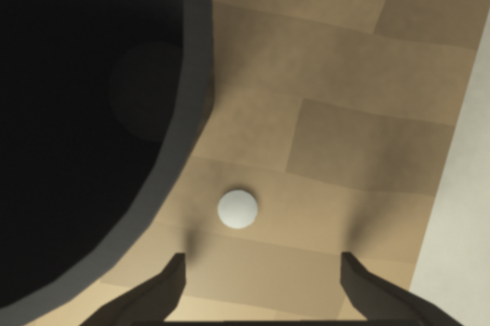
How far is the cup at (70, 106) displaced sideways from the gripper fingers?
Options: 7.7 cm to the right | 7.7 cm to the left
7.7 cm to the left
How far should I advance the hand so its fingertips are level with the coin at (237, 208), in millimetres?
5 mm
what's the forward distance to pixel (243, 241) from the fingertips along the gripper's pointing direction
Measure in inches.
0.3 in
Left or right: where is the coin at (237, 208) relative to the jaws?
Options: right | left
left
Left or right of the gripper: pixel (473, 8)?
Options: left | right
right
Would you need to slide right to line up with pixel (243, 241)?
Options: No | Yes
No
